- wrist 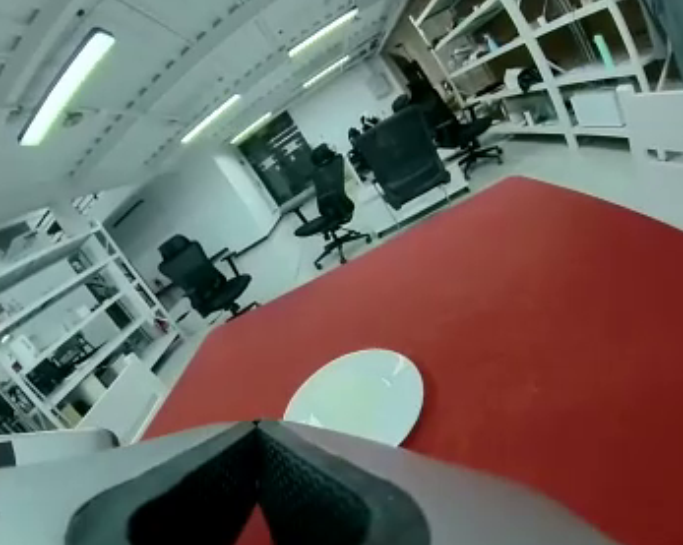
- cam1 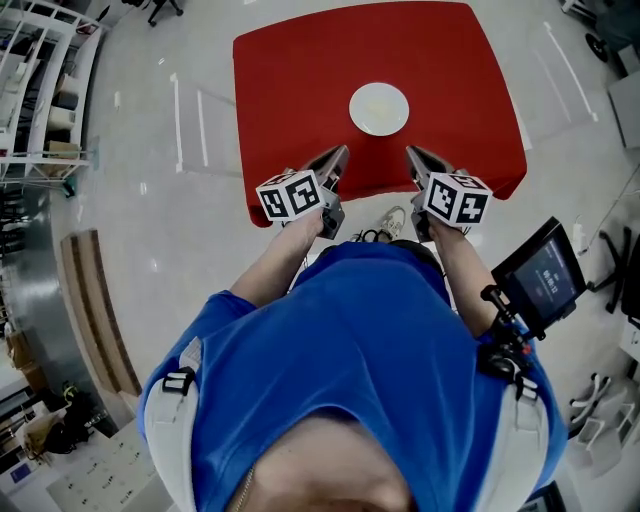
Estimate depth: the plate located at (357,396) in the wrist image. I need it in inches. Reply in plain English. The plate located at (357,396) in the wrist image sits 11.4 inches from the camera.
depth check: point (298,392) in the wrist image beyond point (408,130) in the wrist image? nope
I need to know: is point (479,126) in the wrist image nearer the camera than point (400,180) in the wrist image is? nope
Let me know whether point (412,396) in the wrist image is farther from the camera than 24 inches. nope
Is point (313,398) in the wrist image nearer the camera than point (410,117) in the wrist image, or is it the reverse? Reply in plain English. Looking at point (313,398) in the wrist image and point (410,117) in the wrist image, what sits nearer the lens is point (313,398) in the wrist image.
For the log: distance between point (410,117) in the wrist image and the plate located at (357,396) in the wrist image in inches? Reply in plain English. distance from point (410,117) in the wrist image to the plate located at (357,396) in the wrist image is roughly 71.4 inches
